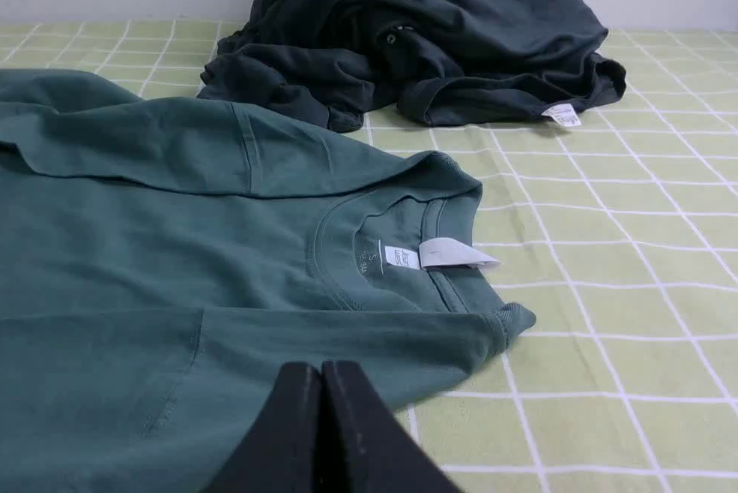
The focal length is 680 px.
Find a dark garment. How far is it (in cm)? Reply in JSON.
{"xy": [455, 34], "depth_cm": 53.3}
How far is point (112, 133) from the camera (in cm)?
46.3
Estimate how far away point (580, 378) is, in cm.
32.7
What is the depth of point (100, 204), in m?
0.430
